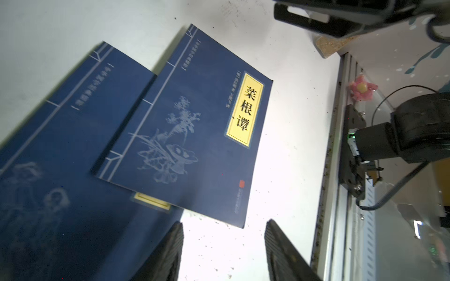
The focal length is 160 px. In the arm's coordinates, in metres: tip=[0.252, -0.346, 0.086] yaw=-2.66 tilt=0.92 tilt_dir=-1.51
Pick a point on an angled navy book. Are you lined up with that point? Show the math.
Angled navy book: pixel (185, 149)
Spot straight below the gripper: (189, 215)
Offset right in the picture ≈ -0.014 m
Offset up in the picture ≈ 0.055 m
Picture right, in the arm's axes = (cos(yaw), sin(yaw)) = (cos(-2.66), sin(-2.66)) = (-0.886, -0.463)
Picture up, in the arm's axes = (-sin(yaw), cos(yaw)) = (0.463, -0.886)
Move = offset right * picture right + offset up * picture up = -0.014 * (-0.886, -0.463) + 0.055 * (0.463, -0.886) = (0.038, -0.042) m
Goal = tip + move = (0.252, -0.346) + (0.038, -0.042) = (0.290, -0.388) m
Length of the move = sqrt(0.038^2 + (-0.042)^2) = 0.057 m
Lined up (within 0.02 m)? 0.057 >= 0.02, so no
